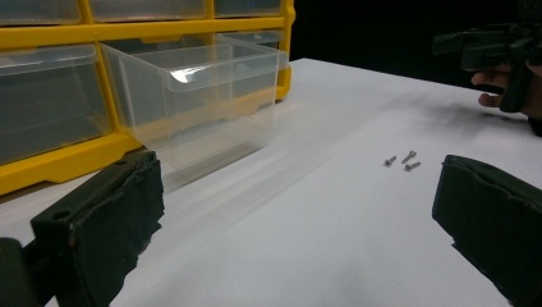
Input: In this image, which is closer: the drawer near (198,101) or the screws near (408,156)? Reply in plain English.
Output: The drawer is in front.
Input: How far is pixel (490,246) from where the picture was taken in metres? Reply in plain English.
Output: I'd say 0.072 m.
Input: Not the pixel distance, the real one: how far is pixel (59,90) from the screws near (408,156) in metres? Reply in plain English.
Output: 0.333 m or so.
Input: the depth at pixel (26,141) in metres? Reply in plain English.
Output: About 0.217 m from the camera.
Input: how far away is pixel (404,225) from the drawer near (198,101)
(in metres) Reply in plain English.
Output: It's about 0.184 m.
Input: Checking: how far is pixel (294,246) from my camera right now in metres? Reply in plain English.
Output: The depth is 0.190 m.
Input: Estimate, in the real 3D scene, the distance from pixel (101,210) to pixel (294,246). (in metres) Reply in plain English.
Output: Straight line: 0.148 m.
